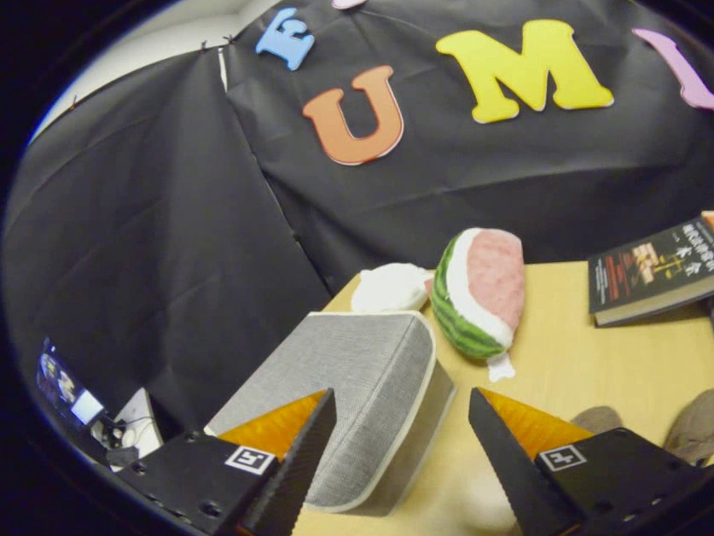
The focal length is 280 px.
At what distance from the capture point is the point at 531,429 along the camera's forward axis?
0.254ft

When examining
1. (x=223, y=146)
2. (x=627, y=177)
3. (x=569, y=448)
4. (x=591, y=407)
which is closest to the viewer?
(x=569, y=448)

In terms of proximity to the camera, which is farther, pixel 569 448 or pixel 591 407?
pixel 591 407

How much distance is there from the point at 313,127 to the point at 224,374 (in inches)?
41.83

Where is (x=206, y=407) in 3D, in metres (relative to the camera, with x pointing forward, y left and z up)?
(0.844, 0.654, -0.624)

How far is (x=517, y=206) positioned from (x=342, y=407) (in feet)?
2.072

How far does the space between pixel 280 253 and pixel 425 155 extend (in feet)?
2.245

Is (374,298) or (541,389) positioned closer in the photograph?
(541,389)

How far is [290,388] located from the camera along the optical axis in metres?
0.260

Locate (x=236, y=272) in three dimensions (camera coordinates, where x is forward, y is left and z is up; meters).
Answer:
(0.966, 0.457, -0.018)

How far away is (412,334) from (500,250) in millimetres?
256

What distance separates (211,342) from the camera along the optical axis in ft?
2.958

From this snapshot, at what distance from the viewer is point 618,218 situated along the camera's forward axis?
1.366 ft

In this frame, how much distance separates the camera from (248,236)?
0.987 m

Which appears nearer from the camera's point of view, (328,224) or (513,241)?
(513,241)

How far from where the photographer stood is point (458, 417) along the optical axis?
0.296m

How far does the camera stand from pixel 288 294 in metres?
1.083

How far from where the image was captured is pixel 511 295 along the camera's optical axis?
0.343m

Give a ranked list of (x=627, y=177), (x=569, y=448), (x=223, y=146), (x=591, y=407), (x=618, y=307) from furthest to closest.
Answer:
(x=223, y=146) > (x=627, y=177) > (x=618, y=307) > (x=591, y=407) > (x=569, y=448)

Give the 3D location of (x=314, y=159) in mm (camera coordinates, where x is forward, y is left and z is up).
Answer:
(848, 157, 411)

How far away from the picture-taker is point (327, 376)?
0.254 meters

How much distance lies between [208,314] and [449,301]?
34.73 inches

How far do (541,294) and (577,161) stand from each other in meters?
0.369
